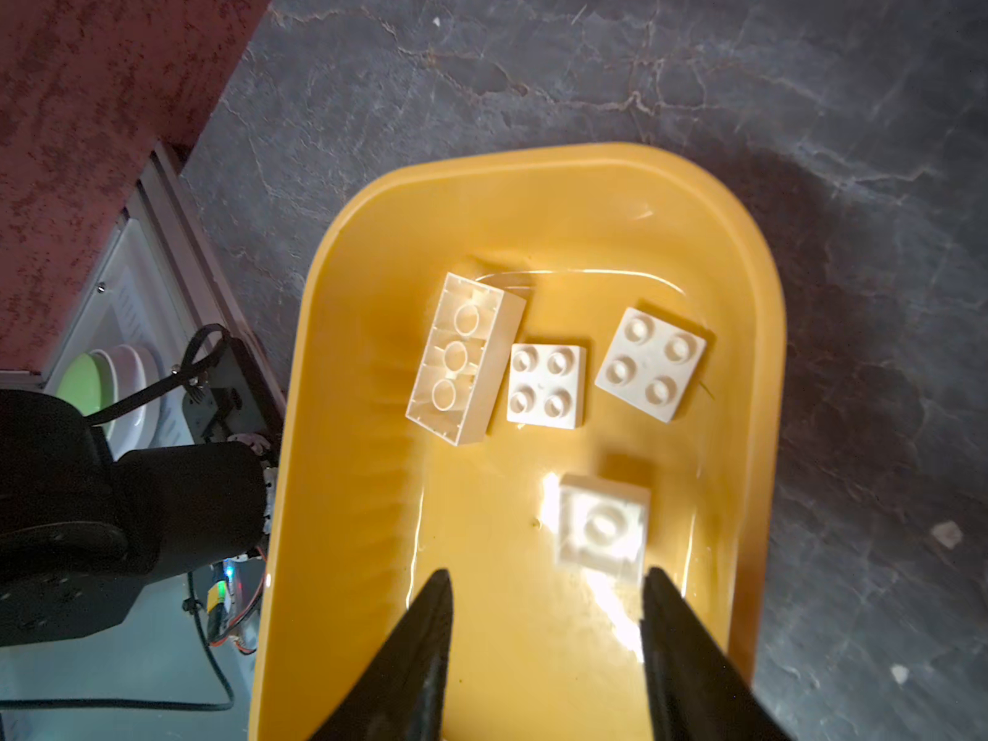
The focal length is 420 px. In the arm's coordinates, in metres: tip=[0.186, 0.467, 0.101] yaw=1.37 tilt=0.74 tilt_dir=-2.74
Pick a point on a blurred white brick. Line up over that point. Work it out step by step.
Blurred white brick: pixel (602, 525)
Where the gripper would land: (615, 529)
Offset right in the image: about -0.004 m
Offset up in the image: about 0.000 m
Image right, in the arm's axes = (cos(yaw), sin(yaw)) = (cos(1.37), sin(1.37)) = (0.199, 0.980)
Image up, in the arm's axes = (-sin(yaw), cos(yaw)) = (-0.980, 0.199)
Move = offset right * image right + offset up * image up = -0.004 * (0.199, 0.980) + 0.000 * (-0.980, 0.199) = (-0.001, -0.004) m
New position = tip + move = (0.186, 0.467) + (-0.001, -0.004) = (0.185, 0.463) m
Length of the move = sqrt((-0.001)^2 + (-0.004)^2) = 0.004 m
Lined up before the move (within 0.02 m)? 0.004 < 0.02, so yes
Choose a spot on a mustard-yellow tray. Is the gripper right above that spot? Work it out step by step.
Mustard-yellow tray: pixel (533, 192)
Where the gripper would land: (615, 529)
Offset right in the image: about -0.012 m
Offset up in the image: about 0.104 m
Image right, in the arm's axes = (cos(yaw), sin(yaw)) = (cos(1.37), sin(1.37)) = (0.199, 0.980)
Image up, in the arm's axes = (-sin(yaw), cos(yaw)) = (-0.980, 0.199)
Move = offset right * image right + offset up * image up = -0.012 * (0.199, 0.980) + 0.104 * (-0.980, 0.199) = (-0.104, 0.009) m
New position = tip + move = (0.186, 0.467) + (-0.104, 0.009) = (0.082, 0.476) m
Length of the move = sqrt((-0.104)^2 + 0.009^2) = 0.104 m
Lined up (within 0.02 m)? 0.104 >= 0.02, so no
